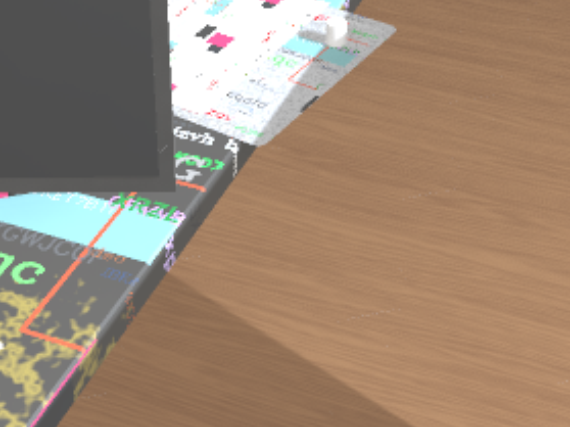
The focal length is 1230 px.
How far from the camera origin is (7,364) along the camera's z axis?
2.405 feet

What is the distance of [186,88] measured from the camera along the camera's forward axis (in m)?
0.976

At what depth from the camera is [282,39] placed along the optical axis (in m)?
1.039

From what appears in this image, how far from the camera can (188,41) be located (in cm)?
103.5

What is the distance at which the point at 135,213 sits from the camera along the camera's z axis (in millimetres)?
849

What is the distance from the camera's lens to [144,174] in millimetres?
695

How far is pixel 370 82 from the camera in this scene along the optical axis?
8.370ft
